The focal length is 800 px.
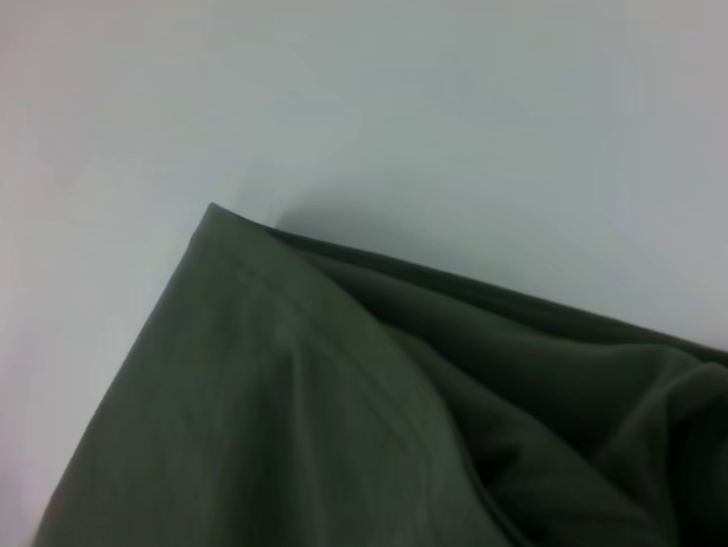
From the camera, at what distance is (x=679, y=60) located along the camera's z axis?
26.1 cm

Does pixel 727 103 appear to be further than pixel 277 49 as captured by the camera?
No

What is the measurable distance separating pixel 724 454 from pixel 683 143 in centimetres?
9.6

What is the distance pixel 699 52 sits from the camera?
25.7 centimetres

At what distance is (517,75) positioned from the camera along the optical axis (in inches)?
11.69

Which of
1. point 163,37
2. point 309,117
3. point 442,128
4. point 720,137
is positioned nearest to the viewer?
point 720,137

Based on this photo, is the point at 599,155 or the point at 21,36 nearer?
the point at 599,155

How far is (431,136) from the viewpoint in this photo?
0.311 metres

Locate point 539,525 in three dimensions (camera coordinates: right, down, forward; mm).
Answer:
(47, 67, 217)

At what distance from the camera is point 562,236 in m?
0.264

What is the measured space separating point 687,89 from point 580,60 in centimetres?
4.1

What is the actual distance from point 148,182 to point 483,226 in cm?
20.3

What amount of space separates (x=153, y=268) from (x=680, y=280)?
0.804ft

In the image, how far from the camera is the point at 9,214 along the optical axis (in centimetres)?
49.0

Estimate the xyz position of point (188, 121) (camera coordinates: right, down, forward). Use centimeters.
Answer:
(-8.9, -7.7, 41.1)

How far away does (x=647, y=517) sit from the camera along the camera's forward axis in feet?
0.695

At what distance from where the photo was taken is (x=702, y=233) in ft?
0.781

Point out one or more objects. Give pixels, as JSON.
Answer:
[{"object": "shirt", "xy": [334, 453]}]
